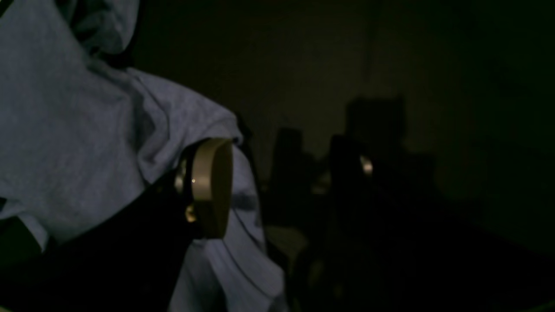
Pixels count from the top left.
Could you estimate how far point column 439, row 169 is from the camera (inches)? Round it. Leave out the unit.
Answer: 6
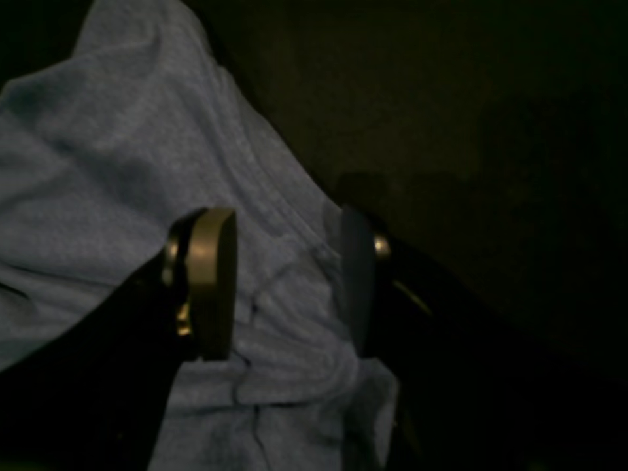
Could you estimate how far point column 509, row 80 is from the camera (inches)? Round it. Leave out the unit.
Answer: 7
